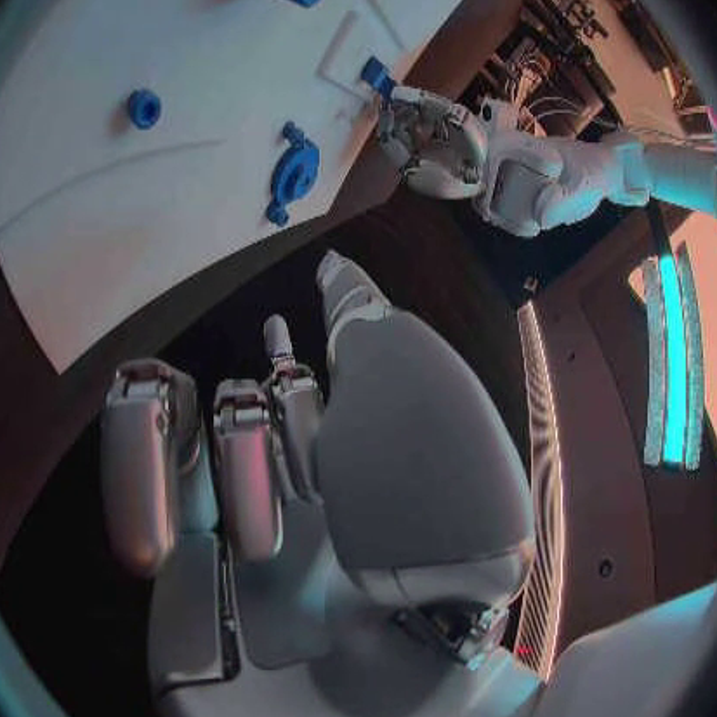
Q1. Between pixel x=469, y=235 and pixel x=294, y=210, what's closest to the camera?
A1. pixel x=294, y=210

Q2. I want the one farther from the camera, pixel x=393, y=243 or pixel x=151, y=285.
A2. pixel x=393, y=243

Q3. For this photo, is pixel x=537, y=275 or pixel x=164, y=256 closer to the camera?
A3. pixel x=164, y=256

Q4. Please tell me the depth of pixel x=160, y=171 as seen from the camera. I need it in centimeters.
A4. 8.8 centimetres

